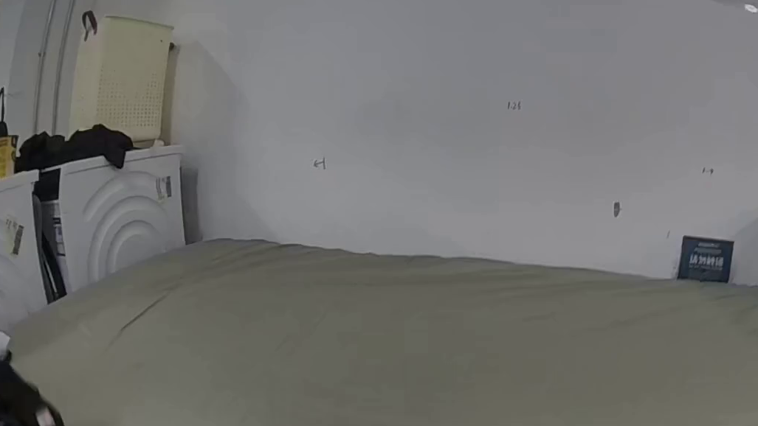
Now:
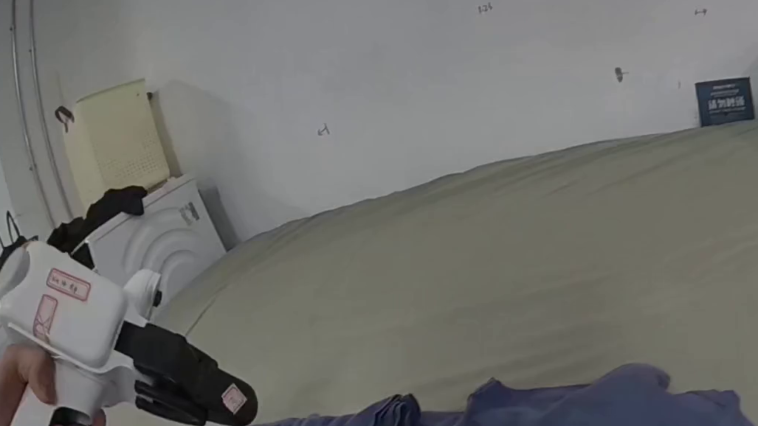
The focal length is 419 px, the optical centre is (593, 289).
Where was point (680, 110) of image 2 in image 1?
[663, 258]
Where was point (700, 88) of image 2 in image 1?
[687, 241]
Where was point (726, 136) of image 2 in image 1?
[704, 299]
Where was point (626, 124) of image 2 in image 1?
[609, 257]
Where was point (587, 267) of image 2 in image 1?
[568, 421]
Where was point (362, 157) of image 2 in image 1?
[348, 204]
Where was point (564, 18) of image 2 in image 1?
[583, 140]
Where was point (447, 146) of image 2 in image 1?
[434, 225]
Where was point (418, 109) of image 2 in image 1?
[418, 179]
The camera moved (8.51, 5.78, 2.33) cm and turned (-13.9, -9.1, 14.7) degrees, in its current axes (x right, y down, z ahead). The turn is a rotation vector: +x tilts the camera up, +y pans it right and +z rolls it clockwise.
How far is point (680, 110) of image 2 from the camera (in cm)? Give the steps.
In image 1: (663, 258)
Lens distortion: too large to triangulate
Depth by eye ≈ 117.9 cm
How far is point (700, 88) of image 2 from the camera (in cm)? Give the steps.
In image 1: (687, 241)
Lens distortion: too large to triangulate
Depth by eye ≈ 113.7 cm
